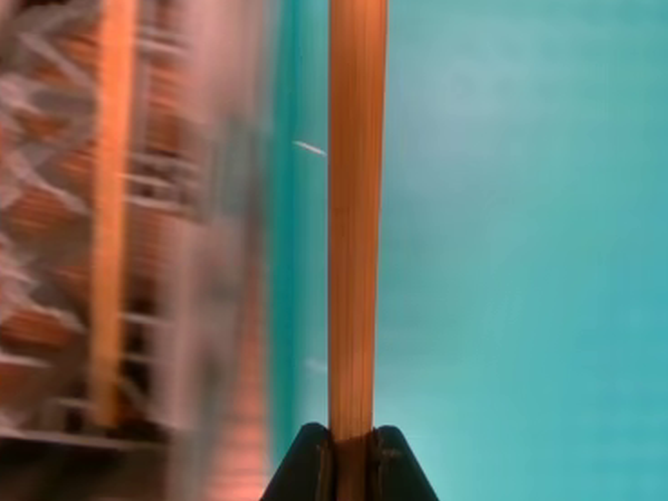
Along the viewing direction, how far away is pixel column 449, row 120? about 27.1 cm
Determine the distance from pixel column 511, row 268 to pixel column 317, row 17. about 14.8 cm
distance from camera to pixel column 64, row 167? about 27.1 cm
i need the depth for pixel column 654, row 243 about 28.1 cm
From this vantage point, how far off is pixel column 511, row 268? about 28.3 cm
What distance is there between pixel column 446, row 223 and pixel column 64, row 167? about 17.9 cm
Kindly provide the distance between pixel column 449, row 120 and pixel column 24, row 418. about 25.2 cm
How far is pixel column 317, row 17 from where the picture was taken? about 26.0 cm
